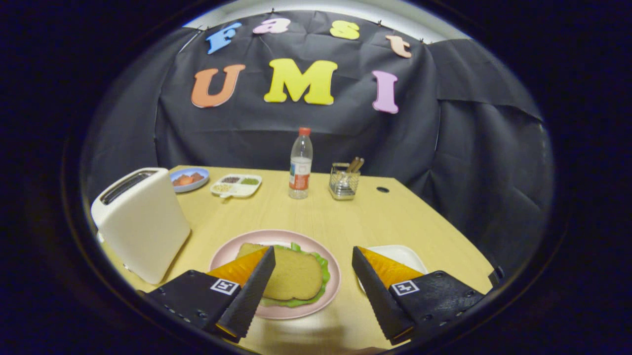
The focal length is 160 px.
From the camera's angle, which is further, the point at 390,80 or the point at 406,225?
the point at 390,80

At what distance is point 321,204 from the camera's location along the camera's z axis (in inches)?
18.57

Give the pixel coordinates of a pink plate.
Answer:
[316, 247]

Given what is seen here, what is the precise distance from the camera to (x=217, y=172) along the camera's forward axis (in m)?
0.627

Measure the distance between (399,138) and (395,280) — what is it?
944 millimetres

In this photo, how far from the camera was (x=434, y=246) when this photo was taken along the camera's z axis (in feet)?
0.933

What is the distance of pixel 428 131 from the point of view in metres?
0.786

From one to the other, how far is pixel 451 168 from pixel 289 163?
94.1 cm

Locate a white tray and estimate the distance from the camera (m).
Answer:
(407, 254), 0.265 m

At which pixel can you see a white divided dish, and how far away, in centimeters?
(236, 185), 48.1 centimeters

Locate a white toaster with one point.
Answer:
[140,222]

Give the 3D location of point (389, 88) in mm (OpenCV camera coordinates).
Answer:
(396, -610, 699)

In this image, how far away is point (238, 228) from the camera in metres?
0.315

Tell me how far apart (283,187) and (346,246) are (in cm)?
34.4

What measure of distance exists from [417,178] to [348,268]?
927 mm

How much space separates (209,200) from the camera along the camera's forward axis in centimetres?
39.7

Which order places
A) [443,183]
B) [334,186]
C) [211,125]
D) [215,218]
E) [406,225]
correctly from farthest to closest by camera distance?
[443,183], [211,125], [334,186], [406,225], [215,218]

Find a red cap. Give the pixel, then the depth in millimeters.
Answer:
(304, 131), 419 millimeters

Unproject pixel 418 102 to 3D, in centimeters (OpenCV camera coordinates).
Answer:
(61.2, -56.0, 72.5)

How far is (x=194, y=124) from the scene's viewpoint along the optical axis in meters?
0.605

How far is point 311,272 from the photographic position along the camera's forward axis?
0.180 meters
